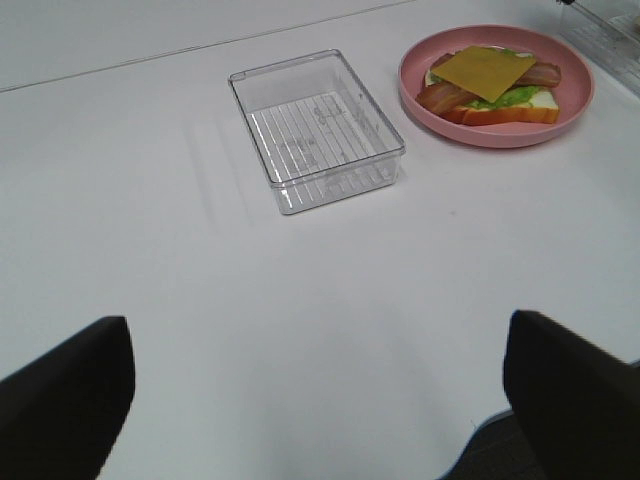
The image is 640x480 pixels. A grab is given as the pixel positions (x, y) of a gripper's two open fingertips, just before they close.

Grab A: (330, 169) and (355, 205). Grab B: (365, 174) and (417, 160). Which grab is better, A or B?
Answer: A

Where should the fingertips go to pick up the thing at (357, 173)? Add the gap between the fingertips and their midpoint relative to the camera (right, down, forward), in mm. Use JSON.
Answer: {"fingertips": [[339, 118], [388, 107]], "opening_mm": 55, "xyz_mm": [50, -115, 539]}

